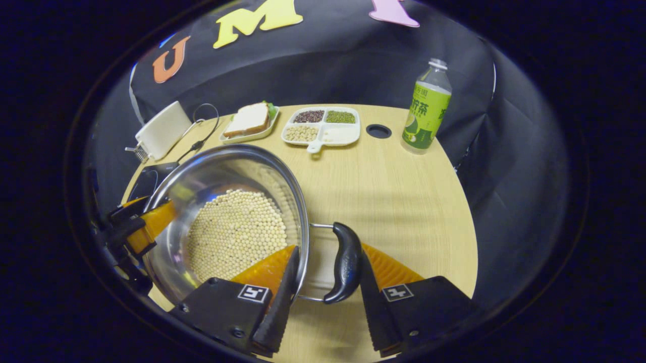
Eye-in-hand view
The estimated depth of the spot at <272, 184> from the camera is 203 millimetres.
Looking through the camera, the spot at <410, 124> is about 243 millimetres away.
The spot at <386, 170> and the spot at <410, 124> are 109 millimetres apart.
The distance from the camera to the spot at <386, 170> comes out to 255 millimetres.
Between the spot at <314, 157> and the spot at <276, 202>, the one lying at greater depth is the spot at <314, 157>.
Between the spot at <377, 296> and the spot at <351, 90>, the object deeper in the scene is the spot at <351, 90>.
